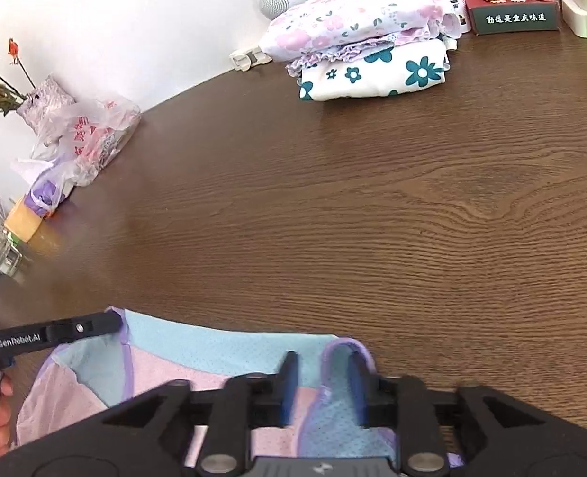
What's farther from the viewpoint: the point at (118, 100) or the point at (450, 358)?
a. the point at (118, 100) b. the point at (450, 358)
a
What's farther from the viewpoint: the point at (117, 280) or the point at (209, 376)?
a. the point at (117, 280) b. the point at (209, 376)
a
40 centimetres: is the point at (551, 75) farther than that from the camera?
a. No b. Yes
a
